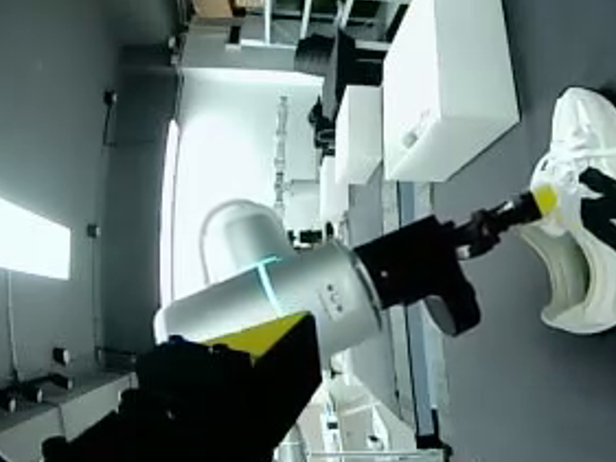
[request] How far off is the surface at (525, 22) from whoever took this picture? Reply in plain English.
[reply] The camera is 62.7 cm from the surface at (525, 22).
[request] Which sits in front relative to the camera, the shoe located at (599, 237) or the surface at (454, 123)? Reply in plain English.
[reply] Closer: the shoe located at (599, 237)
[request] The surface at (393, 425) — depth? Reply in plain English.
[reply] I'd estimate 263.5 cm.
[request] Given 54 cm, is the surface at (421, 307) nearer the camera than that?
[reply] no
